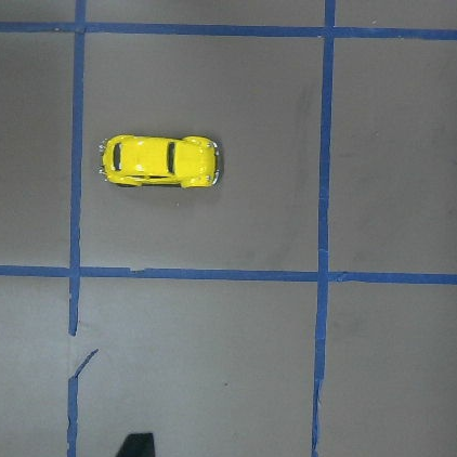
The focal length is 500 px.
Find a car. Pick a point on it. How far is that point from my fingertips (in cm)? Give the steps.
Where the fingertips would meet: at (305, 444), depth ~ 16.0 cm
Car: at (133, 159), depth ~ 46.6 cm
Ahead = object depth - fingertip depth = 46.6 - 16.0 = 30.6 cm
Right of the fingertips ~ -13.9 cm
Down from the fingertips ~ -15.0 cm
Straight-line distance = sqrt(ahead**2 + right**2 + down**2) = sqrt(30.6**2 + (-13.9)**2 + (-15.0)**2) = 36.8 cm
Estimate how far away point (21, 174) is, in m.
0.49
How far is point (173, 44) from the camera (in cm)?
48.8
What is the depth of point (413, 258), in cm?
49.5
